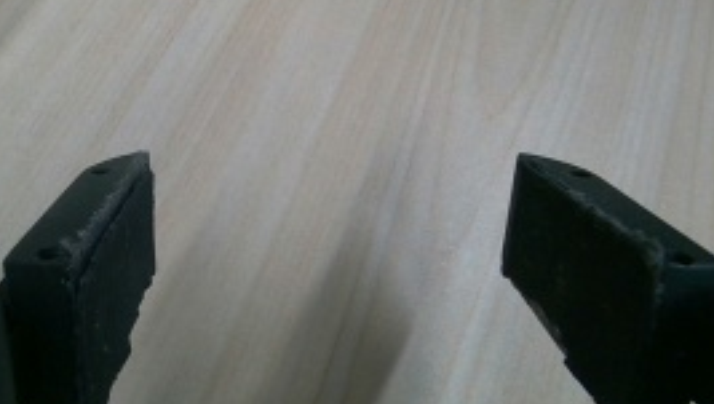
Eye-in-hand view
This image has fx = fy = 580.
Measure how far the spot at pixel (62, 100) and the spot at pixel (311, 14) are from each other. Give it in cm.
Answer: 6.6 centimeters
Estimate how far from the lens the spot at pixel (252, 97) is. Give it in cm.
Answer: 13.8 centimeters
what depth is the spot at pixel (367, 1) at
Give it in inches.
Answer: 6.1 inches
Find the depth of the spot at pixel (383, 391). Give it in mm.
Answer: 126 millimeters
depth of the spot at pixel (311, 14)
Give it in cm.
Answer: 14.9 centimeters
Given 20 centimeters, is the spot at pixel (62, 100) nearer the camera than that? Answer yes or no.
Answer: yes
